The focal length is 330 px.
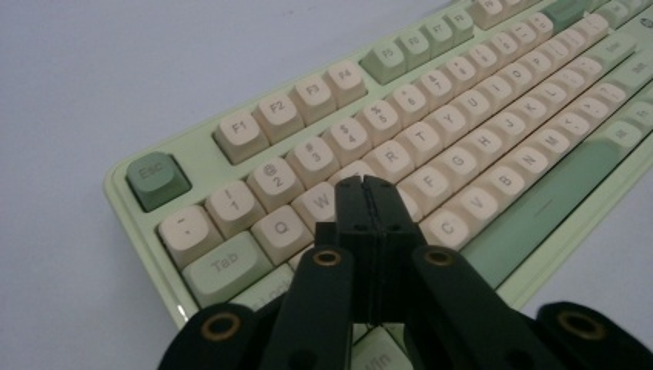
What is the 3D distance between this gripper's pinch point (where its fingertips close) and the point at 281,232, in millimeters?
31

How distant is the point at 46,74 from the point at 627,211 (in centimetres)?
33.8

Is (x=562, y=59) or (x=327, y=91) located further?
(x=562, y=59)

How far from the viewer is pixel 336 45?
23.0 centimetres

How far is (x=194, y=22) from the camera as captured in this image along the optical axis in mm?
234

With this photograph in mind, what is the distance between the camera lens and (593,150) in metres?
0.158

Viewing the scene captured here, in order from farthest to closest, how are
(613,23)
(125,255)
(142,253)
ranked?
(613,23), (125,255), (142,253)

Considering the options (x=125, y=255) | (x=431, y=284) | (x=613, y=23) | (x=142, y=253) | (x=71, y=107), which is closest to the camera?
(x=431, y=284)

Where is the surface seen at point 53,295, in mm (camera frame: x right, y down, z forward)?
(-113, 46, 137)

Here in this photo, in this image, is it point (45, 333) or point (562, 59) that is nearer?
point (45, 333)

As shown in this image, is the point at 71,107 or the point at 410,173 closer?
the point at 410,173

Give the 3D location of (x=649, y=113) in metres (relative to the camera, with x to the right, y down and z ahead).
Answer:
(0.169, -0.037, 0.173)

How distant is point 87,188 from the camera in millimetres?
163

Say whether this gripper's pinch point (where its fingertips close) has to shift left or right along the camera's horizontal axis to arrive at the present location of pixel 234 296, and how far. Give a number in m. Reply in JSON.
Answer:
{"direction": "left", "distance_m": 0.042}

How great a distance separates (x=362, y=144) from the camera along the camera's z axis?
14.5cm

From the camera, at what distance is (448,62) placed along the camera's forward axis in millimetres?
173

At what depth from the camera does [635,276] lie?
155 millimetres

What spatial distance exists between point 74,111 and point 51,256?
87 mm

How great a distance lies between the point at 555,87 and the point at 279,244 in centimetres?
16.7

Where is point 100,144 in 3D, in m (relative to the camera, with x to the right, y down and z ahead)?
(-0.120, -0.022, 0.177)

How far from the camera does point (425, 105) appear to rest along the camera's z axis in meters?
0.160

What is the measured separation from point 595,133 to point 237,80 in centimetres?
19.9

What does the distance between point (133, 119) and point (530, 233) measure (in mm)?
206

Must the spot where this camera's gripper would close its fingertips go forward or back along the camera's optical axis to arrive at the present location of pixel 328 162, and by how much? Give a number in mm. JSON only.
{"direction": "forward", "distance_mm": 26}

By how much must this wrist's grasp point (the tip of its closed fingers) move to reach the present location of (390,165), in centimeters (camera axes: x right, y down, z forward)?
(1.7, -1.5, 3.0)

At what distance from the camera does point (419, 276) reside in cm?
6.3
